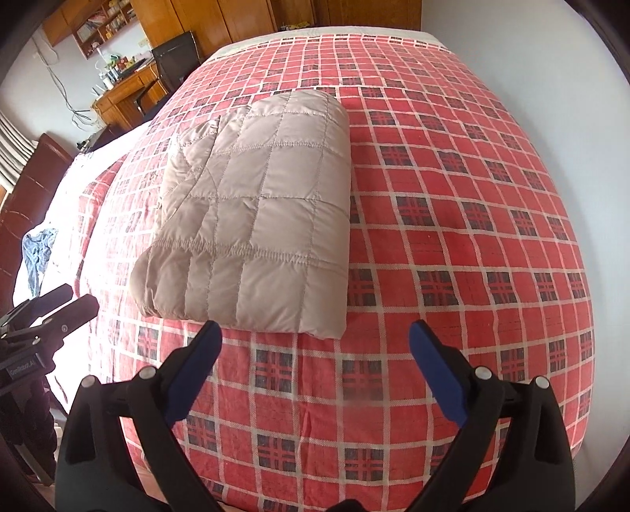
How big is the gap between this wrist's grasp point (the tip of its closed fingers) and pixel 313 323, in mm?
57

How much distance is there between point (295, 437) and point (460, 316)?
0.211m

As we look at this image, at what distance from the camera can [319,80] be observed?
19.35 inches

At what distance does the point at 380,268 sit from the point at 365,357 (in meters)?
0.094

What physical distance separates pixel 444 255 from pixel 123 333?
447 millimetres

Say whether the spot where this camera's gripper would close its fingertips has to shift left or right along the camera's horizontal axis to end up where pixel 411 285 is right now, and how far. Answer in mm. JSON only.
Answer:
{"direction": "right", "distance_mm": 100}

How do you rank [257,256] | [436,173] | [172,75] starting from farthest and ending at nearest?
[172,75], [436,173], [257,256]

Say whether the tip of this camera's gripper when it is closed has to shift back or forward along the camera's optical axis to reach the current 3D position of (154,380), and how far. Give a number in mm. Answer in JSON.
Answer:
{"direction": "back", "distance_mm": 66}

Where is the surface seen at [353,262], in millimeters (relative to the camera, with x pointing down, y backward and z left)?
(4, -259, -41)

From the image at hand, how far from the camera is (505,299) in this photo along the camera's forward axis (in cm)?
21.7

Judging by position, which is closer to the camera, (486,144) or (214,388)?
(214,388)

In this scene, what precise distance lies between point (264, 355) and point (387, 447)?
0.158 metres

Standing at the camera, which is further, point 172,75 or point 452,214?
point 172,75

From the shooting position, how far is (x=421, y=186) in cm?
29.2

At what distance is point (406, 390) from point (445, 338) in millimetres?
66

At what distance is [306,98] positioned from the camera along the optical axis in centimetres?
27.0

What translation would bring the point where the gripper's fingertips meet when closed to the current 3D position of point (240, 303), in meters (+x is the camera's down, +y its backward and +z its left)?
(0.000, -0.061, 0.063)

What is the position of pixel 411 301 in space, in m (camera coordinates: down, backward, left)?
(0.044, -0.234, -0.099)

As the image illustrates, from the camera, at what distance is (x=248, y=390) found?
21.3 centimetres

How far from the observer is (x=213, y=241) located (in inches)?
8.00

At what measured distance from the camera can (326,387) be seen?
0.683ft

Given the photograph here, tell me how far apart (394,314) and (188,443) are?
27.9 centimetres

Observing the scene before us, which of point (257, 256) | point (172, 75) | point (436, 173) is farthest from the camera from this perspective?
point (172, 75)

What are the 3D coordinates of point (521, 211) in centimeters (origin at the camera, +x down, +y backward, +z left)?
(-7.2, -26.1, -31.0)

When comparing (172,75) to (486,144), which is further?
(172,75)

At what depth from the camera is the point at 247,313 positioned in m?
0.188

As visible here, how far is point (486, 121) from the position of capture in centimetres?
35.3
